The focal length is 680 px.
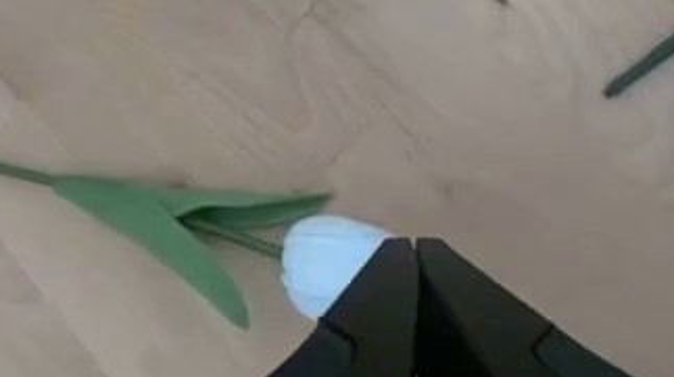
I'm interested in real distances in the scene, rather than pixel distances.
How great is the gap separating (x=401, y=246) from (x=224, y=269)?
0.462 feet

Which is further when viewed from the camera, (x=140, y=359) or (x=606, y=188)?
(x=140, y=359)

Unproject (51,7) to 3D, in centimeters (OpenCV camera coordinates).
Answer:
(-11.3, -7.2, 26.6)

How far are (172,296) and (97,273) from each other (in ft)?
0.11

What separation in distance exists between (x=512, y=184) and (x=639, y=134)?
4.2cm

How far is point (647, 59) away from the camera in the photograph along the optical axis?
0.20m

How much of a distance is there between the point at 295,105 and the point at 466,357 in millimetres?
174

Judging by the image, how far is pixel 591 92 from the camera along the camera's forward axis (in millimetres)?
210

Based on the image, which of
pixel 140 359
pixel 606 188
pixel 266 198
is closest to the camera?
pixel 606 188

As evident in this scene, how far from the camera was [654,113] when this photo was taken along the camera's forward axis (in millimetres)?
205

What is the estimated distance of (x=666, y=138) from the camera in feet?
0.67

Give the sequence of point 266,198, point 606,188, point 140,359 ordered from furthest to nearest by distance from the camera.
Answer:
point 140,359 > point 266,198 > point 606,188

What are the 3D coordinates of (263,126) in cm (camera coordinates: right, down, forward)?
(-2.6, -2.3, 24.2)

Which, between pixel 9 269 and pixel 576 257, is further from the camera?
pixel 9 269

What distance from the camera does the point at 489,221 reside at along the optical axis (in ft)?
0.73

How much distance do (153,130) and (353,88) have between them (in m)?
0.08

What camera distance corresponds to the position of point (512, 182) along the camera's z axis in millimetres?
218

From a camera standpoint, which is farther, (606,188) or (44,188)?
(44,188)

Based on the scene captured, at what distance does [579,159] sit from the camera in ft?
0.70

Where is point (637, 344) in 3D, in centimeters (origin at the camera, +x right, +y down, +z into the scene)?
(9.3, 4.8, 21.0)

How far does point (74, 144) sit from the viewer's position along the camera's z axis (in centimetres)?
26.5

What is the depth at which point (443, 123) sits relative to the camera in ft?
0.73

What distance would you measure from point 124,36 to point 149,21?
0.01 m
